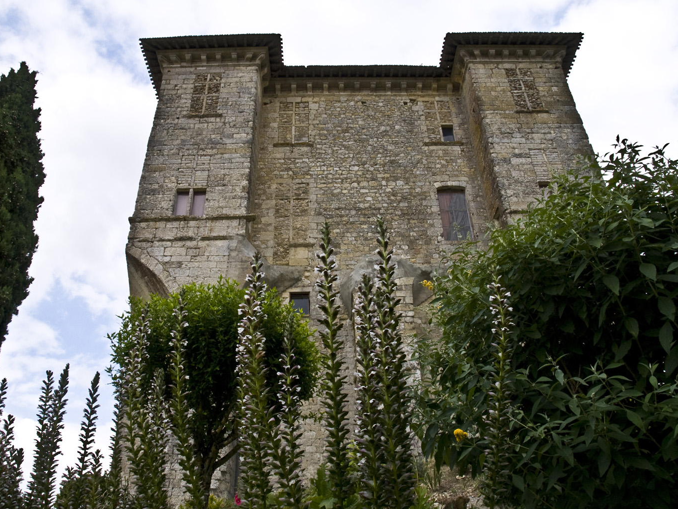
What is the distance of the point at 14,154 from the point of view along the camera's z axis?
10991 mm

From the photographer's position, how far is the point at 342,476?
2.05 m

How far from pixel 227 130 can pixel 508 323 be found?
11.1 metres

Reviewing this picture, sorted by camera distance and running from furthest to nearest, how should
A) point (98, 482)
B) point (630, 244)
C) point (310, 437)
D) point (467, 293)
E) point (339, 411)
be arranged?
point (310, 437) > point (467, 293) > point (630, 244) > point (98, 482) > point (339, 411)

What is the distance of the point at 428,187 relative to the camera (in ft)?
42.0

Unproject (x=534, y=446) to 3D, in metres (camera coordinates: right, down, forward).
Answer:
(1.08, 1.06, 2.81)

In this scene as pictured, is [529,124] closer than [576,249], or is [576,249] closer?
[576,249]

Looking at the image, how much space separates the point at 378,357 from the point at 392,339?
97 millimetres

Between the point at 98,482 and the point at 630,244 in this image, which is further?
the point at 630,244

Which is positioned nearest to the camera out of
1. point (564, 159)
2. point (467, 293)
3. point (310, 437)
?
point (467, 293)

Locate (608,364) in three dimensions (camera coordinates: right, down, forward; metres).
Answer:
(1.81, 0.74, 3.42)

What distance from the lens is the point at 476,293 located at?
3672 mm

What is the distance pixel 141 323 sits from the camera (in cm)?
276

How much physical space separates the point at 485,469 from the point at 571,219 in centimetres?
204

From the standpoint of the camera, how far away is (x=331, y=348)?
2198mm

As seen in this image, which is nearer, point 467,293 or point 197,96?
point 467,293

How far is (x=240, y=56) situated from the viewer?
13.6 m

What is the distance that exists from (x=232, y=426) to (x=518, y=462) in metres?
3.83

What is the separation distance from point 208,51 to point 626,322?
43.1ft

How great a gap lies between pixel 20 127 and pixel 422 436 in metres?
12.0

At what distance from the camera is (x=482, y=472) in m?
2.75

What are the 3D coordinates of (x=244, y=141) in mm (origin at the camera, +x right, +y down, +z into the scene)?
(-2277, -2725, 12143)

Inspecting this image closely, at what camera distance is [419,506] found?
10.4ft
